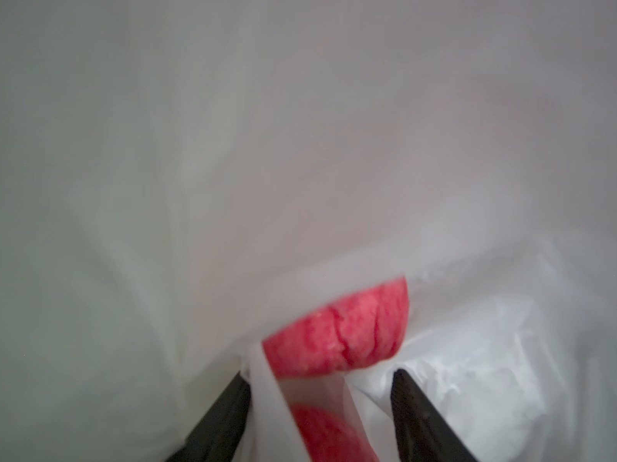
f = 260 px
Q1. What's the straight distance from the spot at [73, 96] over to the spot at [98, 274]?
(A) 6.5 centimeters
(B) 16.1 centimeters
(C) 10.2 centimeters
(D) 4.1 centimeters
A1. C

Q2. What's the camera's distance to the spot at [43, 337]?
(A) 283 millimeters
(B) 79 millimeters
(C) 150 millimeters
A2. C

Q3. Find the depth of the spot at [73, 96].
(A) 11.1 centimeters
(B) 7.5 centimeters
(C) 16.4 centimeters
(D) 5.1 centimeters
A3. C

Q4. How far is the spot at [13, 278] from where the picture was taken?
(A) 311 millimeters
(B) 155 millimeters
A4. B

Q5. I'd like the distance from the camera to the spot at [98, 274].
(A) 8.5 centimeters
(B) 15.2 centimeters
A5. B

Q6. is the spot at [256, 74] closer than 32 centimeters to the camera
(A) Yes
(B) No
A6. A

